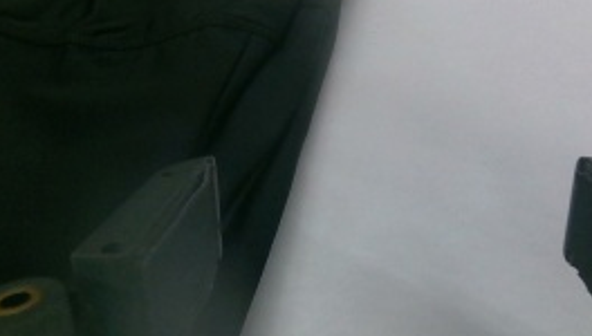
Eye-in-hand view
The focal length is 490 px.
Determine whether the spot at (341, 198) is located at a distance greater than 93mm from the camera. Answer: Yep.
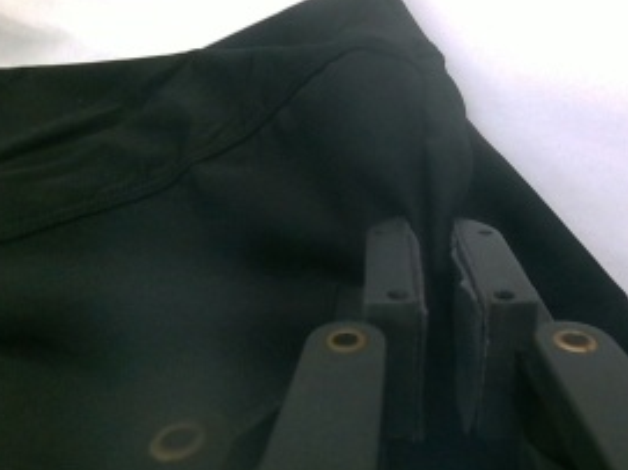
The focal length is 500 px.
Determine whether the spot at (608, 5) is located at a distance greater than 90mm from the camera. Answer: Yep.
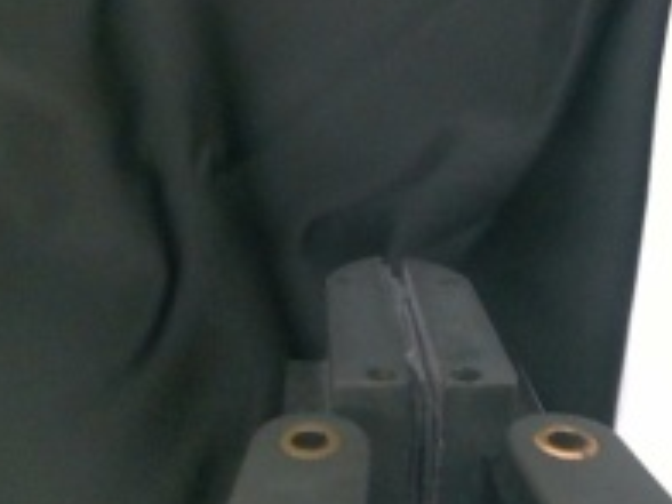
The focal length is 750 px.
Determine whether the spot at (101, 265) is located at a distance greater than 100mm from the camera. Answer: Yep.
